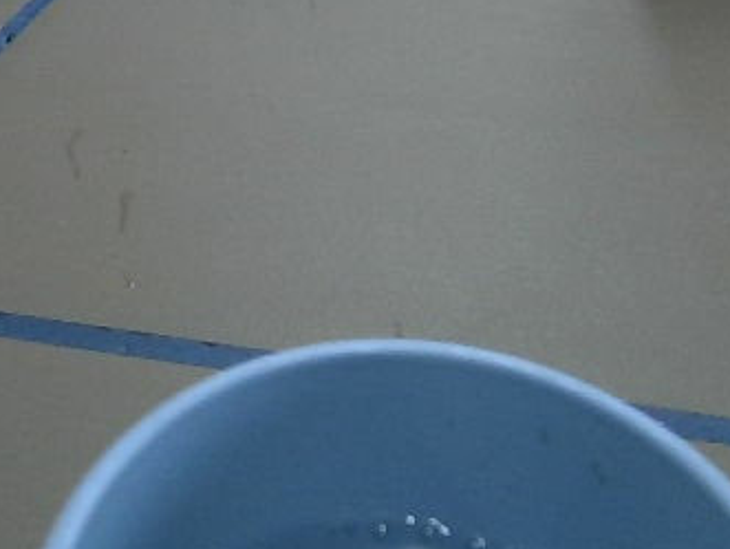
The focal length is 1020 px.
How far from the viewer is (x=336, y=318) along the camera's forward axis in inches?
11.84

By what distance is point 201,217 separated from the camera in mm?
336

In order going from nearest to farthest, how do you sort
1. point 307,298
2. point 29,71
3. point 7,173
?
point 307,298
point 7,173
point 29,71

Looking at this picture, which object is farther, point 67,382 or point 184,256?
point 184,256

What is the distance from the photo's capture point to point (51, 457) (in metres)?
0.248

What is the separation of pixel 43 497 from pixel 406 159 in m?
0.191

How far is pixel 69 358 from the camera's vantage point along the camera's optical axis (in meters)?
0.278

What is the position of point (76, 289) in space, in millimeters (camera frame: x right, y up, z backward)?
(-87, -5, -302)

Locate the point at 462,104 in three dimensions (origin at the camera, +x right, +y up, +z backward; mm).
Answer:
(39, 68, -414)

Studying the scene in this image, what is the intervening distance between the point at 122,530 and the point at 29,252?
16.9 centimetres

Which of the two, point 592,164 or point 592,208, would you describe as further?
point 592,164

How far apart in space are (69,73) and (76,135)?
51 millimetres

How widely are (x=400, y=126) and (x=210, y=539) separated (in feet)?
0.790

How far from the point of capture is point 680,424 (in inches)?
10.94

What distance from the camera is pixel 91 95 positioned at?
0.397 metres

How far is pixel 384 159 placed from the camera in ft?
1.232

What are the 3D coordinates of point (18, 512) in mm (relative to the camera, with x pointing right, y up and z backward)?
(-81, -56, -235)

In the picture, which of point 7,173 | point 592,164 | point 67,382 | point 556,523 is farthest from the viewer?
point 592,164

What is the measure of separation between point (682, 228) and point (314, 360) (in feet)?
0.689

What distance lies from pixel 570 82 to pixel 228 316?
0.209 metres

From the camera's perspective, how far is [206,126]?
0.385 m

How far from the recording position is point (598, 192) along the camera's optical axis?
36.8 cm

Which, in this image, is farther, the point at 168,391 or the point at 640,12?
the point at 640,12
